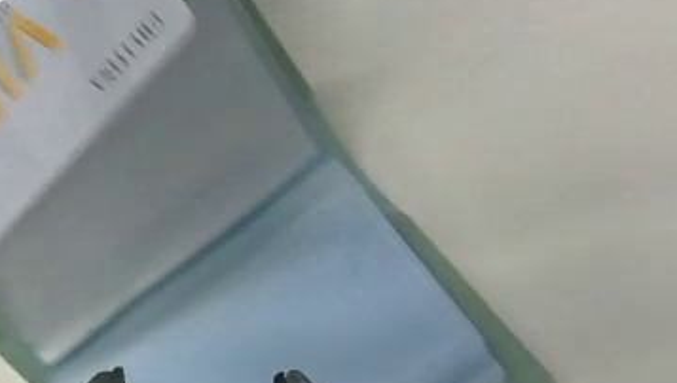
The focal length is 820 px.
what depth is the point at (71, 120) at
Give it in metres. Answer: Close to 0.150 metres.
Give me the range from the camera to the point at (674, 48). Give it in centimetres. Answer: The camera is 22.5 centimetres from the point at (674, 48).
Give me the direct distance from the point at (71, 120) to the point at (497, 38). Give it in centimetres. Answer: It's about 12.4 centimetres.
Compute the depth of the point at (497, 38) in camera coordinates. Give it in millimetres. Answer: Maybe 230 millimetres.
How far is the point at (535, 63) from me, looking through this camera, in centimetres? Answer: Around 22.7 centimetres.
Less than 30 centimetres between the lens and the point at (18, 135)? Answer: Yep
